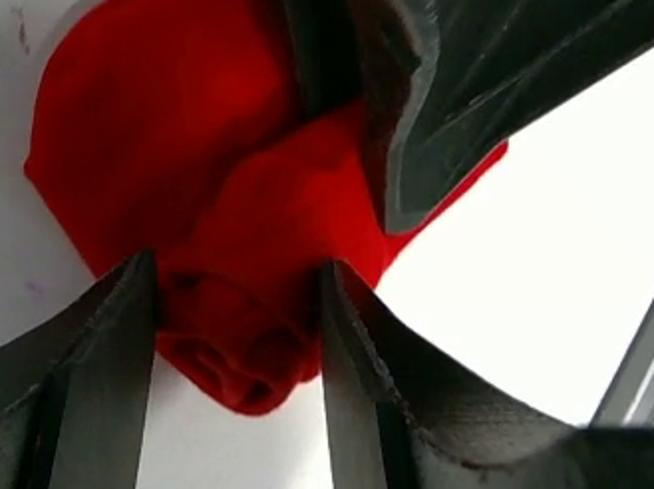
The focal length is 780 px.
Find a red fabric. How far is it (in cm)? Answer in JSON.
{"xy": [175, 148], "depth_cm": 16.0}
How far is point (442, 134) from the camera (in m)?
0.140
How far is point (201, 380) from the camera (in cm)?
15.7
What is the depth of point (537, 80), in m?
0.139
